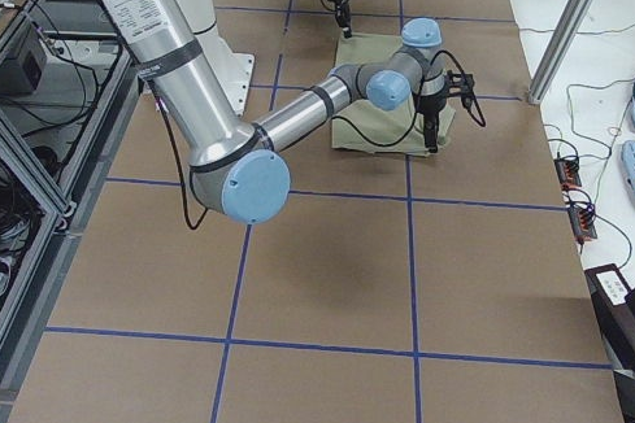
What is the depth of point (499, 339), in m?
1.025
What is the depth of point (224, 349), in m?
1.008
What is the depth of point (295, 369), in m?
0.984
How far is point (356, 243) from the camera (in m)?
1.154
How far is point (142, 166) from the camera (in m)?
1.294
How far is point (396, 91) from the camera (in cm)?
91.5
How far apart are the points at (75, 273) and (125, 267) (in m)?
0.111
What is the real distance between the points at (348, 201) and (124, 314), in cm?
58.9
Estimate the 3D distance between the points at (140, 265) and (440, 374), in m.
0.711
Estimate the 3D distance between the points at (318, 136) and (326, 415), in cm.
73.8
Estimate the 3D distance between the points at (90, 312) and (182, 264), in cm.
21.9
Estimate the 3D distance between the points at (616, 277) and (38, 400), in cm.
130.4
